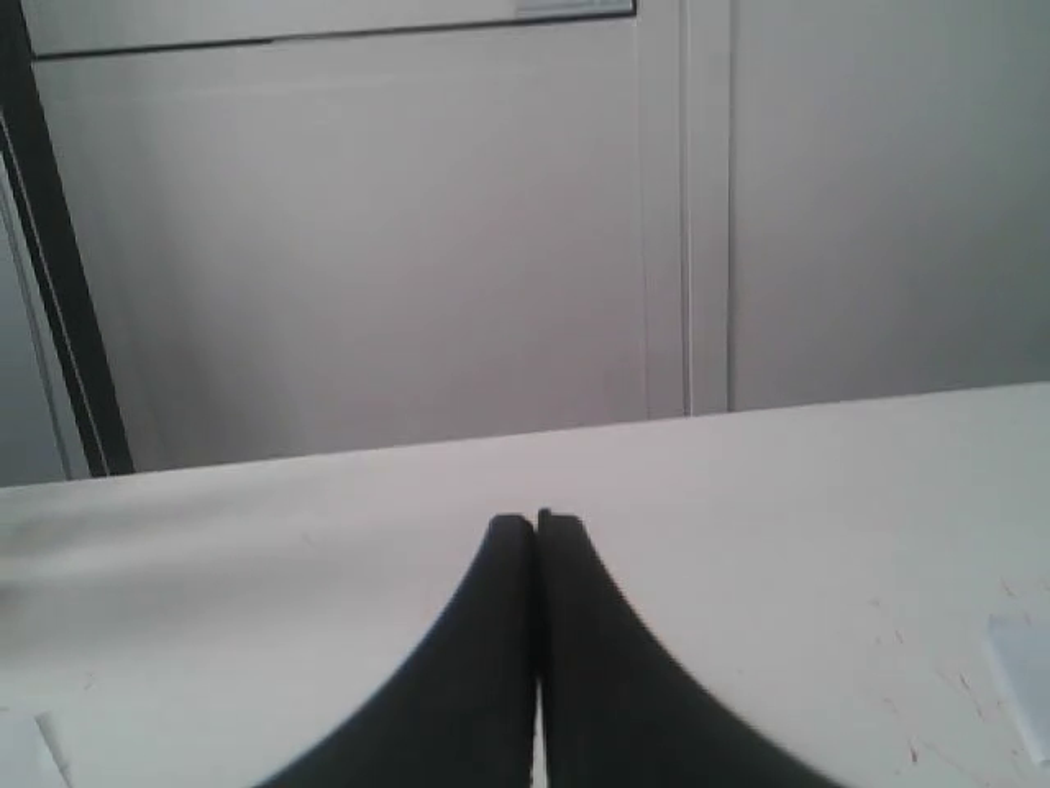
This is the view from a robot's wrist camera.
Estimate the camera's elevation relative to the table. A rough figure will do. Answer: It's 30 cm up.
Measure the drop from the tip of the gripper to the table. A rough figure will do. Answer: The tips are 23 cm up.
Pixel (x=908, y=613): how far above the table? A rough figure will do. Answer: It's 0 cm up.
